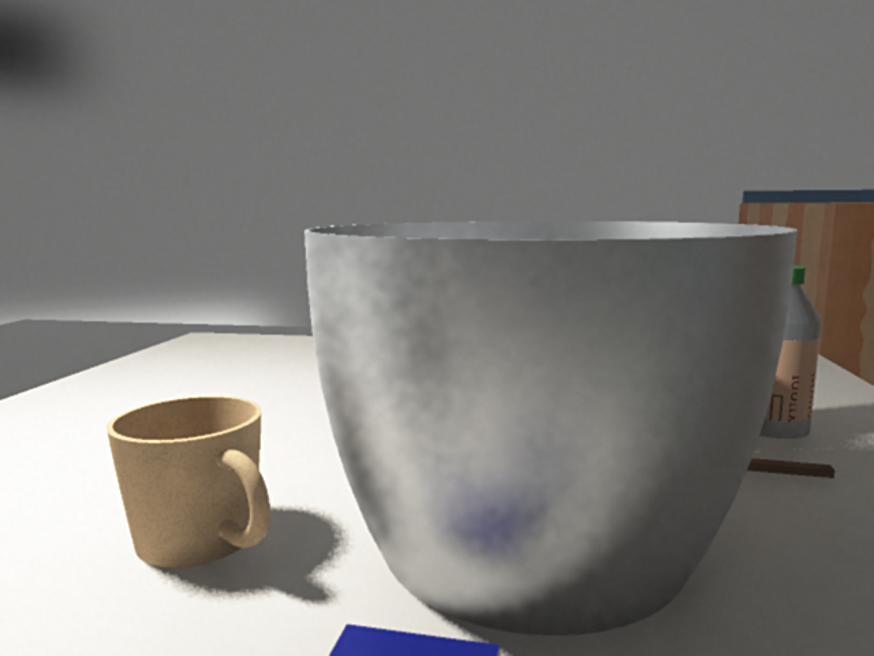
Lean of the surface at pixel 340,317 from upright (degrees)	3
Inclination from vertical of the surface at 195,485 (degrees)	6
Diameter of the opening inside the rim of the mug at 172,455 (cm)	7.6
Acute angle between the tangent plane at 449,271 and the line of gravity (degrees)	1
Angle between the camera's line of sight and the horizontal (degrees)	11
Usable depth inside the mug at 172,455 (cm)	6.7
